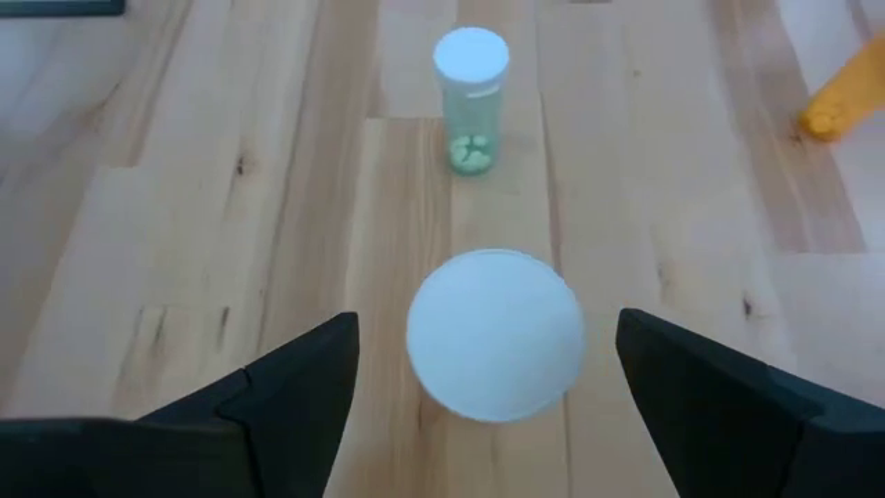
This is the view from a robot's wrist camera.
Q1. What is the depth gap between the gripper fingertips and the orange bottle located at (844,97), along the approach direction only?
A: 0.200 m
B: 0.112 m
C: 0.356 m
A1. B

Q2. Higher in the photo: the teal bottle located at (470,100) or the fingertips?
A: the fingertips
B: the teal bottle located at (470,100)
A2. B

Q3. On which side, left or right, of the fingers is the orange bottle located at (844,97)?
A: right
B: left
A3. A

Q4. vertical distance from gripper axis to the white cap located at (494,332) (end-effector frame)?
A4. Down: 0.003 m.

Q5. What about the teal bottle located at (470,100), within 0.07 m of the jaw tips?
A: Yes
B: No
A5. B

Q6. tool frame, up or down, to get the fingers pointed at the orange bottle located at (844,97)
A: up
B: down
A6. A

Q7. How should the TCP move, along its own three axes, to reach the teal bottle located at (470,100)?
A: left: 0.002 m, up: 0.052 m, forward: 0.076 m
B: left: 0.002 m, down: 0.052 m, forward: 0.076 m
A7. A

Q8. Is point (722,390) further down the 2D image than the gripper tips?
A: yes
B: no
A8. A

